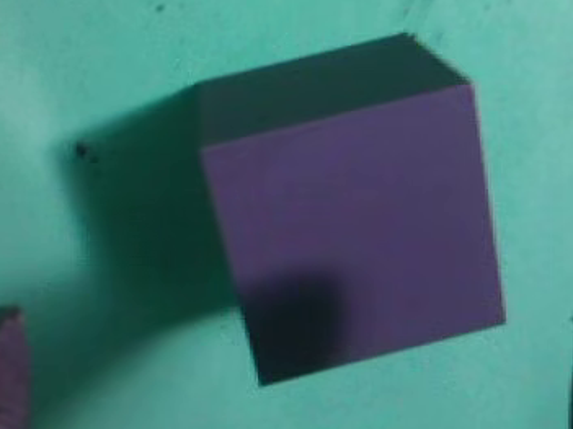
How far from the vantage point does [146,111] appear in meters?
0.212

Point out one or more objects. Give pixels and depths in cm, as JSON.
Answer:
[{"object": "purple cube block", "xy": [351, 230], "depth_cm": 17.2}]

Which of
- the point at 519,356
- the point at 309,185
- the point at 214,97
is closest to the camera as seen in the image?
the point at 309,185

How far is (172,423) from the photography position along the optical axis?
0.248 metres

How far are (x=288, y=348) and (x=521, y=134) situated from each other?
0.096 metres

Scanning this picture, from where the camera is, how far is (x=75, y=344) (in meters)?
0.235

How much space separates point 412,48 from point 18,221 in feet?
0.376

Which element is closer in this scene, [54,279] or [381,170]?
[381,170]

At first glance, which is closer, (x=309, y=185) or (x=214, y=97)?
(x=309, y=185)

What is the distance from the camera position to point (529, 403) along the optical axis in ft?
0.862

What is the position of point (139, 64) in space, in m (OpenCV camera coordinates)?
(-0.038, -0.039, 0.208)

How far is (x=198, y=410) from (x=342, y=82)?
0.382 ft

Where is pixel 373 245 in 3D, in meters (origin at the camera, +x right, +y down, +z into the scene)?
(0.019, 0.007, 0.174)

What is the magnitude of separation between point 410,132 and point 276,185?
3.0 centimetres

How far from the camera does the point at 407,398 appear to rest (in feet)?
0.837

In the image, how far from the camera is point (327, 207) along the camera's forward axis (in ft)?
0.556

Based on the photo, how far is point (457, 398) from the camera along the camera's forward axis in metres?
0.258

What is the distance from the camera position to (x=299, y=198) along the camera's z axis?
0.551 feet
